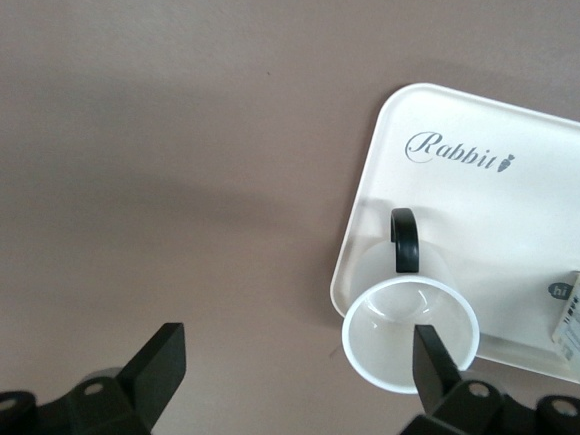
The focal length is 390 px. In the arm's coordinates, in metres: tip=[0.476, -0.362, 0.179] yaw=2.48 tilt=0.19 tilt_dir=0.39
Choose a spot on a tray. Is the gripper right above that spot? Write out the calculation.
Tray: pixel (520, 185)
Going straight down, the gripper lands at: (331, 215)
Error right in the image ≈ 0.158 m
Error up in the image ≈ 0.028 m
Image right, in the arm's axes = (cos(yaw), sin(yaw)) = (cos(2.48), sin(2.48)) = (-0.789, 0.614)
Image up, in the arm's axes = (-sin(yaw), cos(yaw)) = (-0.614, -0.789)
Move = error right × image right + error up × image up = 0.158 × (-0.789, 0.614) + 0.028 × (-0.614, -0.789) = (-0.142, 0.075) m
Target = tip + move = (0.476, -0.362) + (-0.142, 0.075) = (0.334, -0.287) m
Length of the move = √((-0.142)² + 0.075²) = 0.161 m
Lined up (within 0.02 m)? 0.161 ≥ 0.02, so no
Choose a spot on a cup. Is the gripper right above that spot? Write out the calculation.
Cup: pixel (400, 320)
Going straight down, the gripper lands at: (331, 215)
Error right in the image ≈ 0.064 m
Error up in the image ≈ -0.101 m
Image right, in the arm's axes = (cos(yaw), sin(yaw)) = (cos(2.48), sin(2.48)) = (-0.789, 0.614)
Image up, in the arm's axes = (-sin(yaw), cos(yaw)) = (-0.614, -0.789)
Move = error right × image right + error up × image up = 0.064 × (-0.789, 0.614) + (-0.101) × (-0.614, -0.789) = (0.012, 0.119) m
Target = tip + move = (0.476, -0.362) + (0.012, 0.119) = (0.488, -0.243) m
Length of the move = √(0.012² + 0.119²) = 0.120 m
Lined up (within 0.02 m)? 0.120 ≥ 0.02, so no
